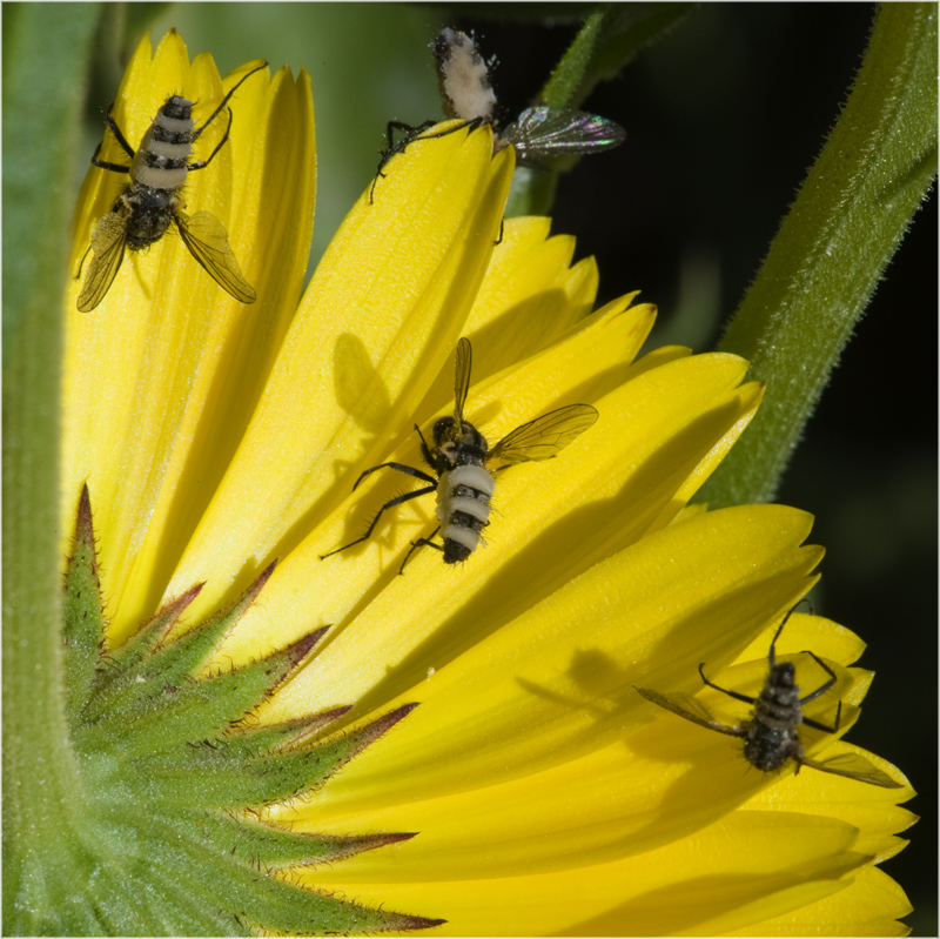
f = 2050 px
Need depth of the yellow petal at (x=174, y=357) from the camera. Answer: 2.8 inches
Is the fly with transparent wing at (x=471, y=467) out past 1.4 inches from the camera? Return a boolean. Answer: True
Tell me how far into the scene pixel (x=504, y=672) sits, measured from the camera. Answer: 2.7 inches
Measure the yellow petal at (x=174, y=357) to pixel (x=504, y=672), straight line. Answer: 0.6 inches
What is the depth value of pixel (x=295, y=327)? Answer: 2.8 inches
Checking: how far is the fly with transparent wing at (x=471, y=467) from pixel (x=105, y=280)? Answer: 0.6 inches
